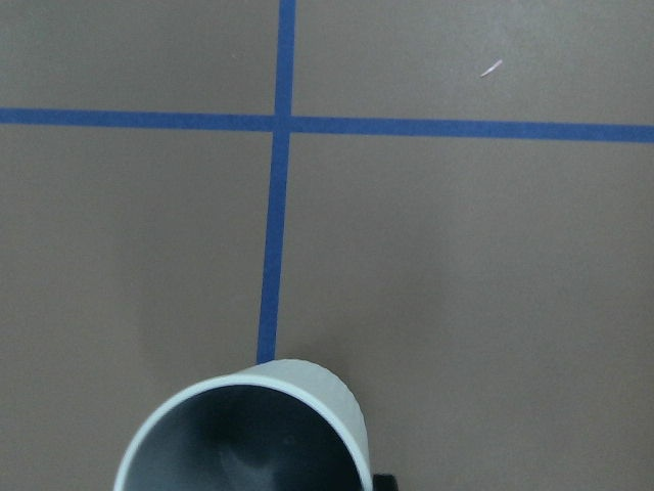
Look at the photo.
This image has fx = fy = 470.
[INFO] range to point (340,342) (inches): 10
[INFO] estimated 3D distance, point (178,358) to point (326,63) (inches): 7
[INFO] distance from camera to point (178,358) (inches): 10
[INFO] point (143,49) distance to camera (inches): 11
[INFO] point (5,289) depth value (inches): 11
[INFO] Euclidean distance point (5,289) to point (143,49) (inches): 6
